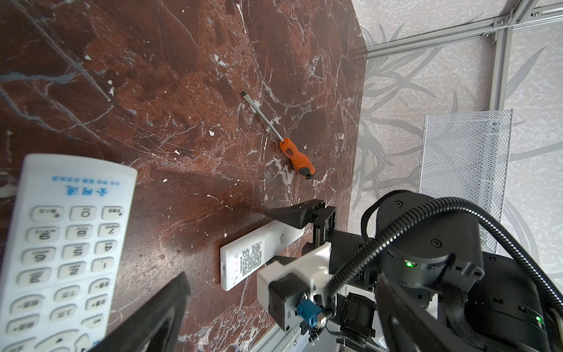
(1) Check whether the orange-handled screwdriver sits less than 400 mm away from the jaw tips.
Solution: Yes
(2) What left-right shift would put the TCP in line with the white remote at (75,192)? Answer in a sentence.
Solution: It's 116 mm left.
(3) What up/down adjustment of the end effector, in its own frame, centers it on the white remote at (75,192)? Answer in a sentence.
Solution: It's 29 mm up in the gripper's frame.
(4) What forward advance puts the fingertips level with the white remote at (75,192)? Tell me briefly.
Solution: Something like 37 mm.
